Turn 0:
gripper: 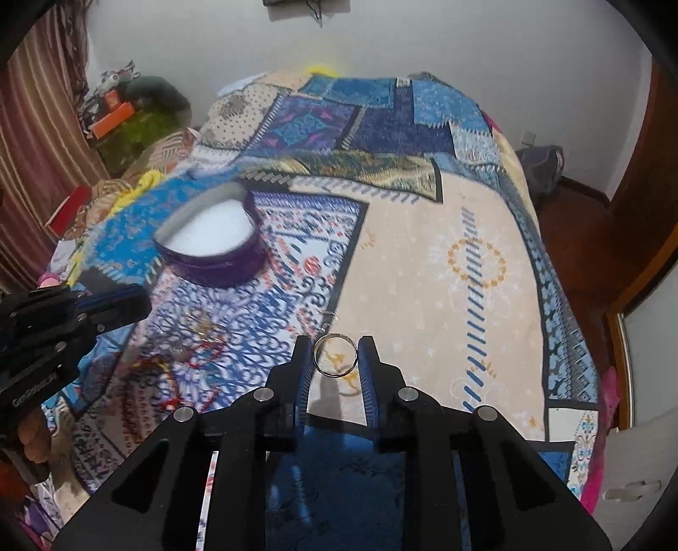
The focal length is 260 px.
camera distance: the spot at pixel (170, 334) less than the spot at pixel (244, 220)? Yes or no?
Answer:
Yes.
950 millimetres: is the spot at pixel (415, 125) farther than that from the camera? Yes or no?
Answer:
No.
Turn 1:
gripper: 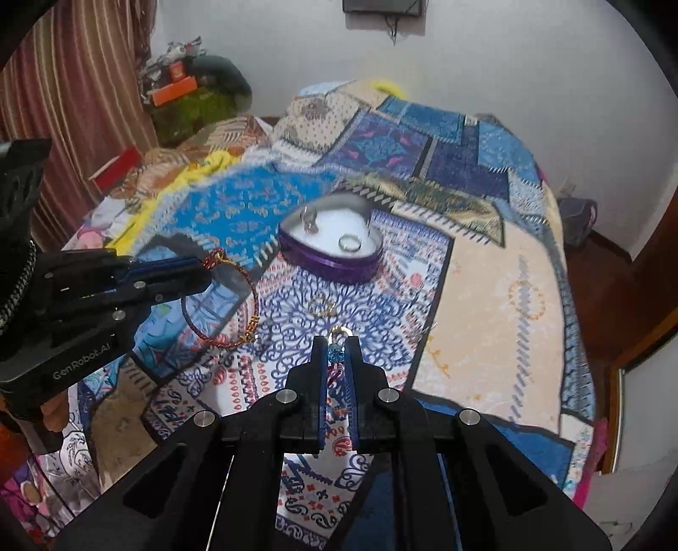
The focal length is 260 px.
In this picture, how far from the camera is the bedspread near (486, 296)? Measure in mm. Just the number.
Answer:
238
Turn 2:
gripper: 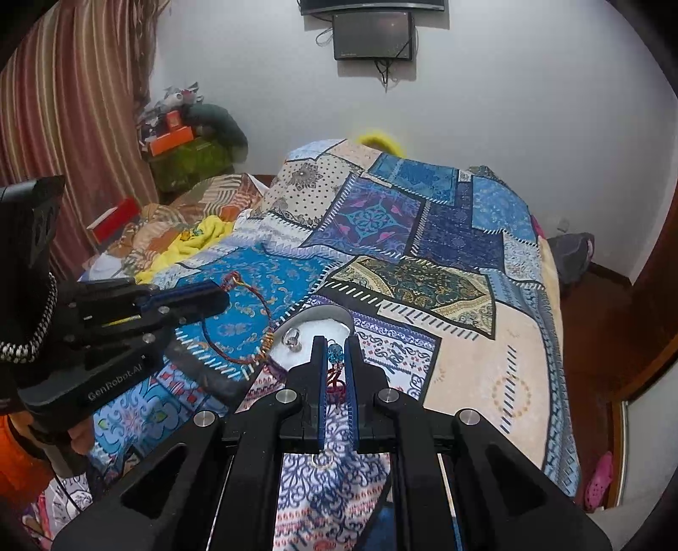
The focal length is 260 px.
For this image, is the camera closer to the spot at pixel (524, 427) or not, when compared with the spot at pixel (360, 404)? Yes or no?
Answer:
No.
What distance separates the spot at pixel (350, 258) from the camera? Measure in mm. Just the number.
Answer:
454
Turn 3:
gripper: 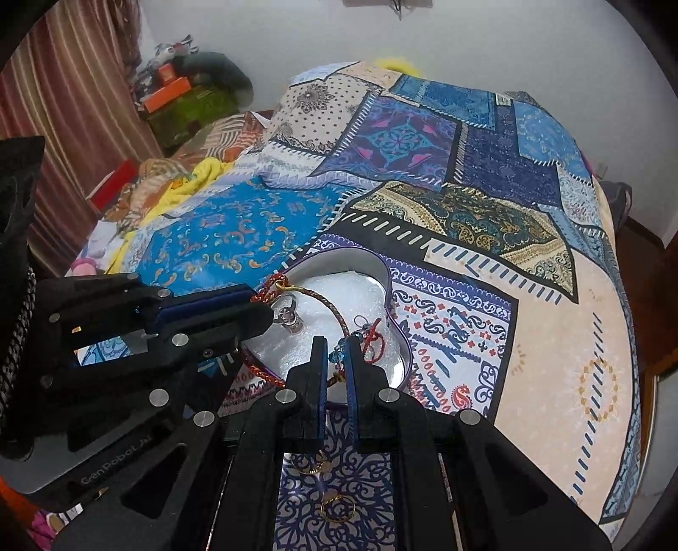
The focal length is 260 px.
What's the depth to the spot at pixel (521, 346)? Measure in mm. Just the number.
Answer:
147
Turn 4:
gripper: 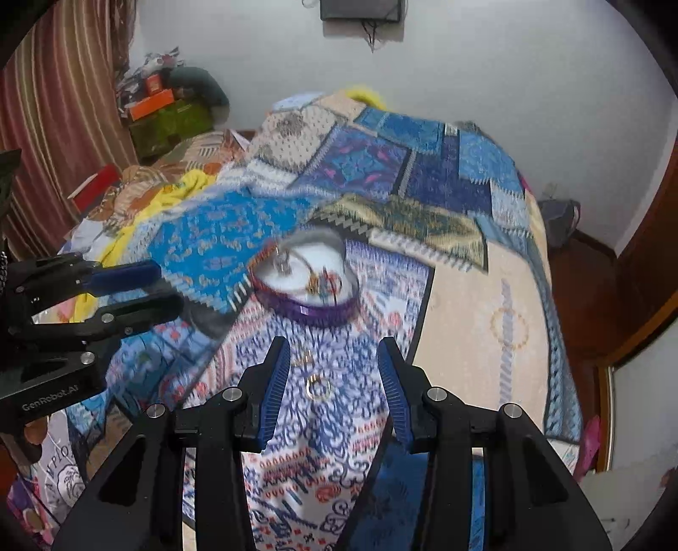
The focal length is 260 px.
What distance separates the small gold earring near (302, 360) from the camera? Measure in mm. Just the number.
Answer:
213
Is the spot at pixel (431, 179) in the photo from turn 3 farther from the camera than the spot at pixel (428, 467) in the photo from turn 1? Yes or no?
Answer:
Yes.
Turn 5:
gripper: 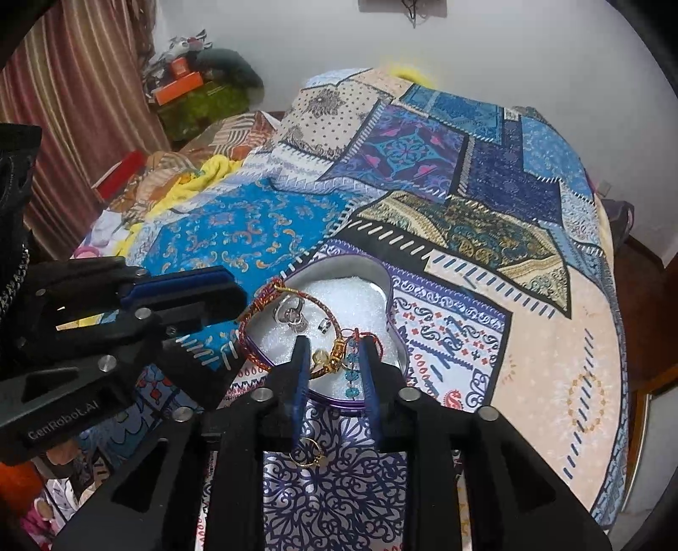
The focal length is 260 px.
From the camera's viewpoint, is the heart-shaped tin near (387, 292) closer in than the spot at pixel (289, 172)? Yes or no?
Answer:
Yes.
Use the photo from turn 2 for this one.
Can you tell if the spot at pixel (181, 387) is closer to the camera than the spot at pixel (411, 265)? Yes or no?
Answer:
Yes.
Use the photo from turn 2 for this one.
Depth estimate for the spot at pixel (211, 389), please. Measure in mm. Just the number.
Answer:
243
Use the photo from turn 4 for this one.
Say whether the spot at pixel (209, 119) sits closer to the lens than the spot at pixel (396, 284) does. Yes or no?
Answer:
No.
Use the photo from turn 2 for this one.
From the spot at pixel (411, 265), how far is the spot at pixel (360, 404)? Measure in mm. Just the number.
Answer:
394
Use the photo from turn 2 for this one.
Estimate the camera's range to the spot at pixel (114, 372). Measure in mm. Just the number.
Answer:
78
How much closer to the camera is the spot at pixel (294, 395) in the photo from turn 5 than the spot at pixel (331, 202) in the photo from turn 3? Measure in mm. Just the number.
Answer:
197
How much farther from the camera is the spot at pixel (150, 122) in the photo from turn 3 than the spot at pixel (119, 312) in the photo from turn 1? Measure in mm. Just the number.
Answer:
1064
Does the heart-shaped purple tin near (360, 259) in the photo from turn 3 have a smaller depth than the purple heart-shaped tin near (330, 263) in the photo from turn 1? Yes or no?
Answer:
Yes.
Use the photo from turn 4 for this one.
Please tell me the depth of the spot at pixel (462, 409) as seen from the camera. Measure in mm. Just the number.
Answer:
67
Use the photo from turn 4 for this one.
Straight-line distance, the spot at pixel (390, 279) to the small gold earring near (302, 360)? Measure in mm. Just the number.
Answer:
125
